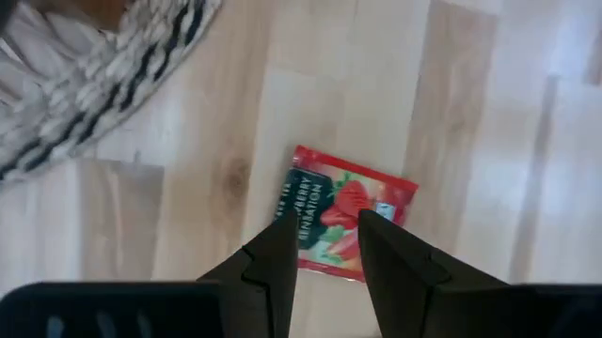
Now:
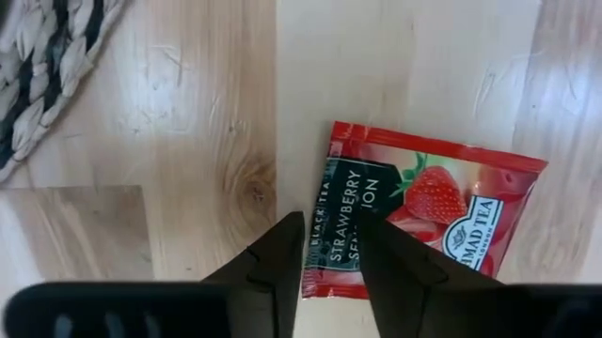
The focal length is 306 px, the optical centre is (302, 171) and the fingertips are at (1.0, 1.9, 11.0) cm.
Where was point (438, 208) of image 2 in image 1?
[356, 207]
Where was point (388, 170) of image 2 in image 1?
[326, 179]
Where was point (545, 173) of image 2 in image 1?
[420, 192]
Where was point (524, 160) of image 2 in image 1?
[406, 181]
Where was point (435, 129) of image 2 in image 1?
[355, 157]
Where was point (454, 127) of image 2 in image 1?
[366, 158]
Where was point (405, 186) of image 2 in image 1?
[336, 191]
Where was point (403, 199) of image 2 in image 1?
[334, 199]
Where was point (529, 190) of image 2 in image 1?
[409, 201]
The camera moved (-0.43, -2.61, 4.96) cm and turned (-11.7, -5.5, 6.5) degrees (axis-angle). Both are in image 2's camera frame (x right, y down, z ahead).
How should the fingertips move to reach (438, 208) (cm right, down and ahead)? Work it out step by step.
In image 1: (356, 207)
Lens distortion: small
Corrected for the turn = (356, 207) rotated by (11.7, 5.5, -6.5) degrees = (387, 136)
Shift in y = 136 - 208 = -72 px
Pixels from centre = 136 - 171 = -35 px
Depth = (focal length · move down - pixels from centre · move ahead) / shift = (306 · (-2.61) - (-35) · 4.96) / (-72) = (-798.66 - (-173.6)) / (-72) = -625.06 / (-72) = 8.7 cm
Right of the camera = (x - centre x) · depth / focal length = (438 - 302) · 8.7 / 306 = 3.9 cm
Down from the camera = (y - centre y) · depth / focal length = (208 - 171) · 8.7 / 306 = 1.1 cm
From the fingertips = (right, down, depth) - fingertips = (3.9, 1.1, 8.7) - (1.0, 1.9, 11.0) = (2.9, -0.8, -2.3) cm
Is that point where the fingertips would close? maybe
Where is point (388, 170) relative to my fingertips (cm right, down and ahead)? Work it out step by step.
In image 1: (326, 179)
Lens distortion: small
Corrected for the turn = (326, 179) rotated by (11.7, 5.5, -6.5) degrees = (354, 111)
Shift in y = 111 - 170 = -59 px
Pixels from centre = 111 - 171 = -60 px
Depth = (focal length · move down - pixels from centre · move ahead) / shift = (306 · (-2.61) - (-60) · 4.96) / (-59) = (-798.66 - (-297.6)) / (-59) = -501.06 / (-59) = 8.5 cm
Right of the camera = (x - centre x) · depth / focal length = (388 - 302) · 8.5 / 306 = 2.4 cm
Down from the camera = (y - centre y) · depth / focal length = (170 - 171) · 8.5 / 306 = 0.0 cm
From the fingertips = (right, down, depth) - fingertips = (2.4, 0.0, 8.5) - (1.0, 1.9, 11.0) = (1.4, -1.9, -2.5) cm
Is that point where the fingertips would close? no
